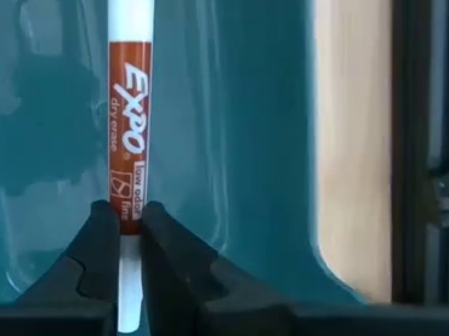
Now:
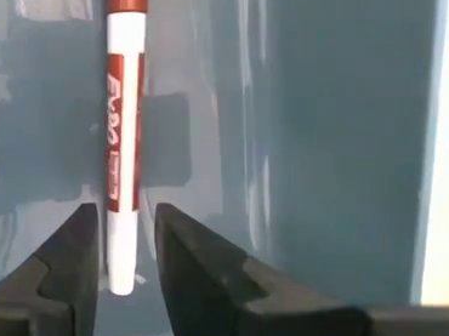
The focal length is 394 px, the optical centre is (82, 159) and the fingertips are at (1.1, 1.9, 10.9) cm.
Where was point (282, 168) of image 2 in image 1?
[235, 160]
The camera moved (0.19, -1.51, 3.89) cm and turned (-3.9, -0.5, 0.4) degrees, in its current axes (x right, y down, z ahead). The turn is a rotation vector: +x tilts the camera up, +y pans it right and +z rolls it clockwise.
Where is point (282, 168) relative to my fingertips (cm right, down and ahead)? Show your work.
Same point in image 1: (235, 160)
Lens distortion: small
With the camera's turn undone = (235, 160) rotated by (3.9, 0.5, -0.4) degrees = (239, 132)
Disparity in x = 239 - 282 = -43 px
Pixels from centre = 239 - 82 = 157 px
Depth = (focal length · move right - pixels from centre · move ahead) / disparity = (394 · 0.19 - 157 · 3.89) / (-43) = (74.86 - 610.73) / (-43) = -535.87 / (-43) = 12.5 cm
Right of the camera = (x - centre x) · depth / focal length = (282 - 82) · 12.5 / 394 = 6.3 cm
Down from the camera = (y - centre y) · depth / focal length = (168 - 159) · 12.5 / 394 = 0.3 cm
Offset = (right, down, depth) - fingertips = (6.3, 0.3, 12.5) - (1.1, 1.9, 10.9) = (5.2, -1.6, 1.6) cm
Would closing now pinch that exact spot? no
